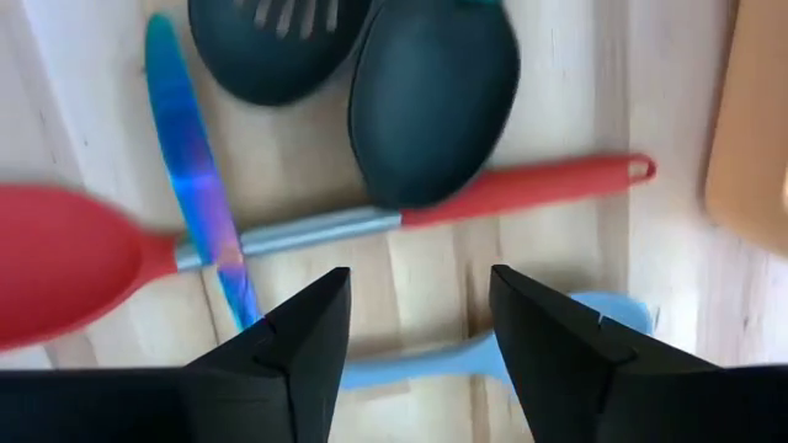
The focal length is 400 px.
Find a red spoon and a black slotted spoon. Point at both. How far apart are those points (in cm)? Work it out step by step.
Red spoon: pixel (68, 261), depth ≈ 17.4 cm
Black slotted spoon: pixel (277, 43), depth ≈ 16.2 cm
Difference in the image plane ≈ 13.1 cm
Depth difference = 17.4 − 16.2 = 1.2 cm
Total distance = √(difference in the image plane² + depth difference²) = √(13.1² + 1.2²) = 13.2 cm
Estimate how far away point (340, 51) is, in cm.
16.4
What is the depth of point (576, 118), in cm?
19.7
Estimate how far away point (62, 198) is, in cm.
17.5
